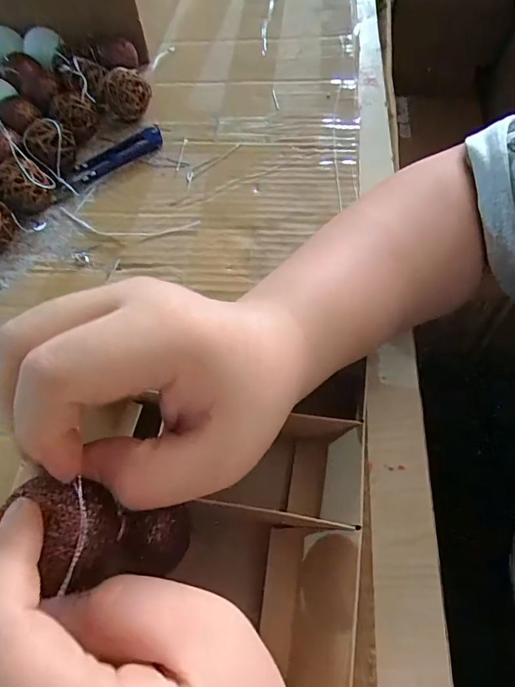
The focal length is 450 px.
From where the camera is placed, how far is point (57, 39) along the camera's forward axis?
0.401m

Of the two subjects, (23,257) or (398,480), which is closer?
(398,480)

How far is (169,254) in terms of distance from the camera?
1.085 ft

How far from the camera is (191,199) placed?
1.167ft

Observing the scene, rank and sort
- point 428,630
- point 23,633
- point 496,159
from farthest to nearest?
point 496,159 → point 428,630 → point 23,633

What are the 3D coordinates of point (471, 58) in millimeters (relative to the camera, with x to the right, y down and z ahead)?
(339, -450, 716)

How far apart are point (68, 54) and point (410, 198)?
32.9 cm

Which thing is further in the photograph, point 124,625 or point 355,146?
point 355,146

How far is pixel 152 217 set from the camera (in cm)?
34.9

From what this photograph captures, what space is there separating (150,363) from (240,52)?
42.2cm

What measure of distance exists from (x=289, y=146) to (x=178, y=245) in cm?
13.4

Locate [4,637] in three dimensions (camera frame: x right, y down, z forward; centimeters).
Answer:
(-5.4, 6.2, 9.6)

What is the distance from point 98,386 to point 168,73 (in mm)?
417

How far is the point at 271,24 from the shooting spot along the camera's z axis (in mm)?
454

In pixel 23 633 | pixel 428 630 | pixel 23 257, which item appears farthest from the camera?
pixel 23 257

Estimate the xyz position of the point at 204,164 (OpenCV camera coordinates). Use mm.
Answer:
(-44, -148, 373)

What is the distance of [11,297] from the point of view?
0.319m

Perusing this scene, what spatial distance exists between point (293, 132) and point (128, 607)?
37.2cm

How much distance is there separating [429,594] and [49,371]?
212mm

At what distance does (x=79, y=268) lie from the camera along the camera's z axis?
0.332m

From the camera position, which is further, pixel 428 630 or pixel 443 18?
pixel 443 18

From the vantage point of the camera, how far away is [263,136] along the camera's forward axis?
0.387 metres

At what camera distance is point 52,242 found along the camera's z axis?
0.343 m
